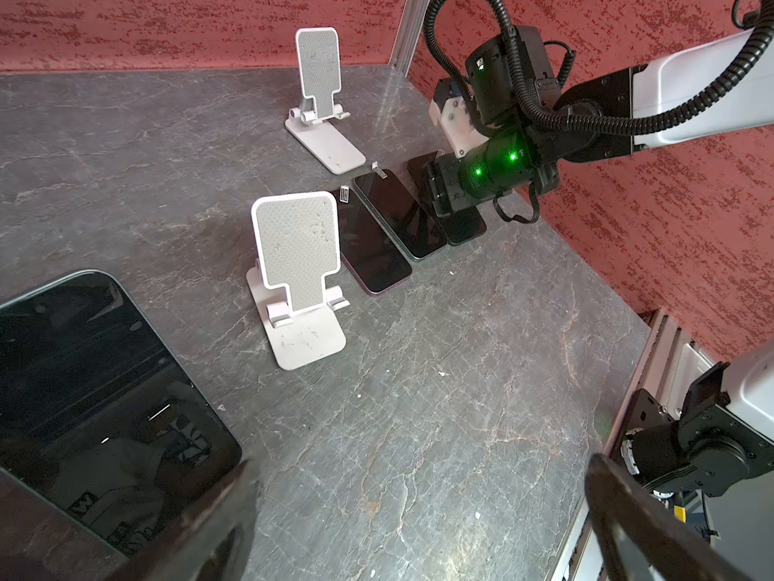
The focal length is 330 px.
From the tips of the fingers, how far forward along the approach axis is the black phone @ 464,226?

41.3 cm

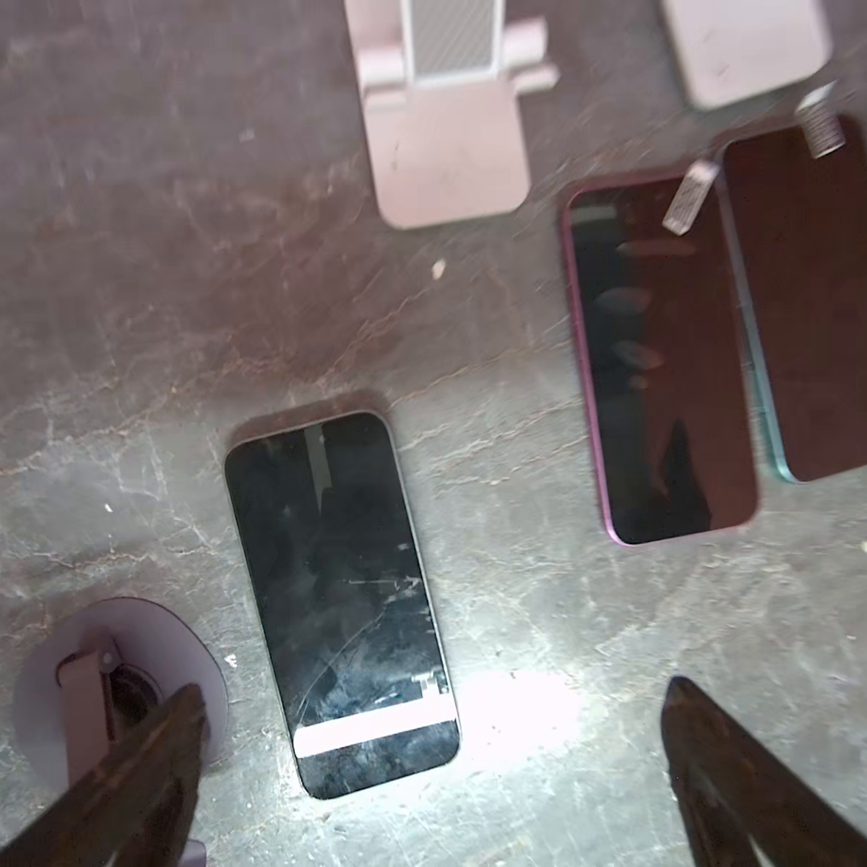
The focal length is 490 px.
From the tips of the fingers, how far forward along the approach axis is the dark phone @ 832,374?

14.3 cm

